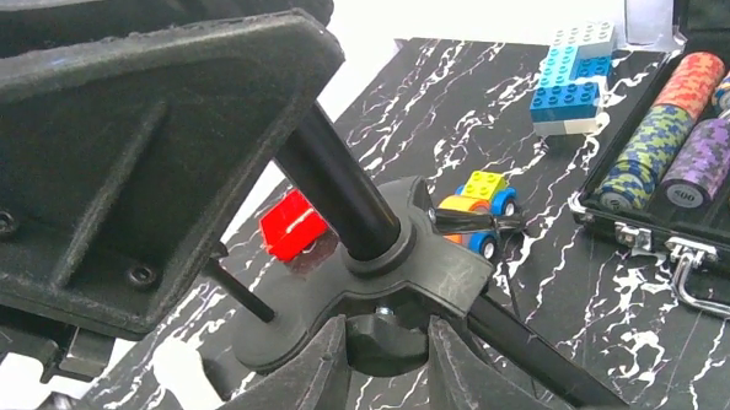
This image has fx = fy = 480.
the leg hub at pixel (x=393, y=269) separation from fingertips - 0.8 inches
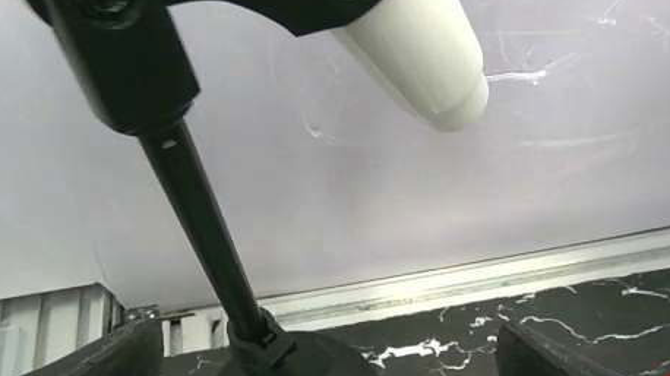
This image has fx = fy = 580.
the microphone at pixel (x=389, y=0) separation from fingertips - 3.2 inches
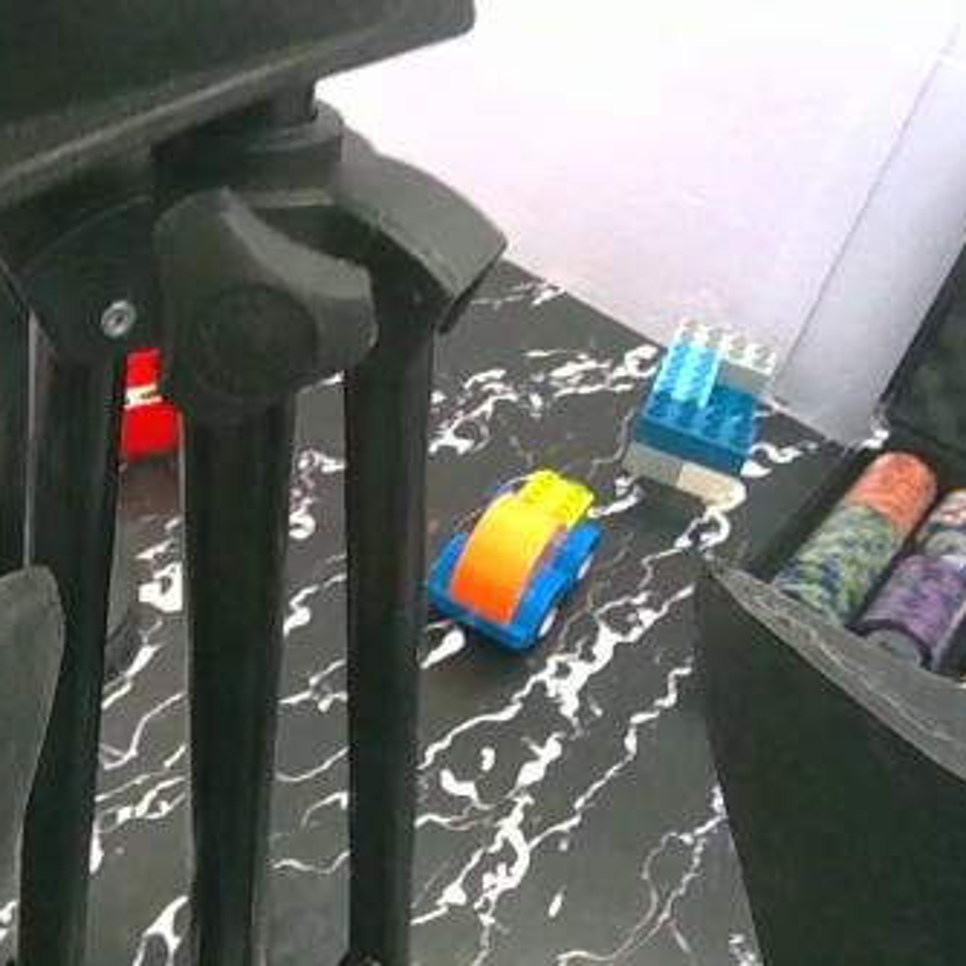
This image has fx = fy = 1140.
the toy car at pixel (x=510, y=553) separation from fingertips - 14.6 inches
